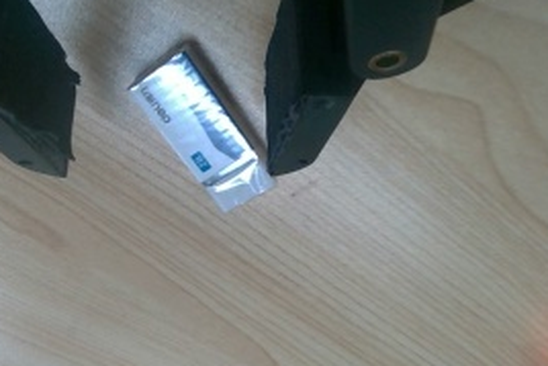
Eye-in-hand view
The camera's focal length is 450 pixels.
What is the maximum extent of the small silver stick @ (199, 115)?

The maximum extent of the small silver stick @ (199, 115) is roughly 4 centimeters.

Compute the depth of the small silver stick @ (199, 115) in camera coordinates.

The z-distance from the camera to the small silver stick @ (199, 115) is 11 centimeters.

